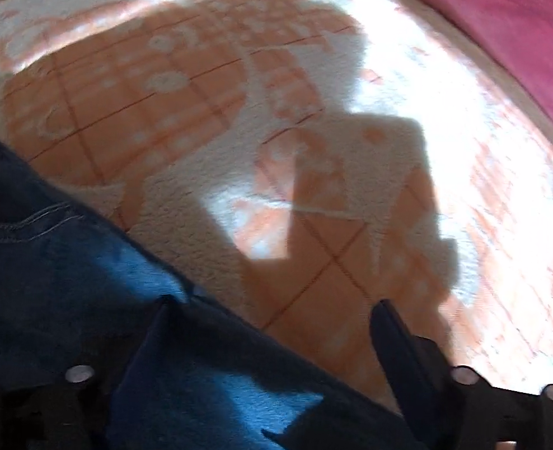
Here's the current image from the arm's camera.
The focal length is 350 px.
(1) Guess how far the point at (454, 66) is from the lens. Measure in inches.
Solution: 13.0 in
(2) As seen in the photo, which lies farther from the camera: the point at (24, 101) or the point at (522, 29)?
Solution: The point at (522, 29)
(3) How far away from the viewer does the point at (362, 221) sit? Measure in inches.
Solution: 7.5 in
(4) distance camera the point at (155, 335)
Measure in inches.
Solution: 3.7 in
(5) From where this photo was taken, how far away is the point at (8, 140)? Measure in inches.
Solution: 6.3 in
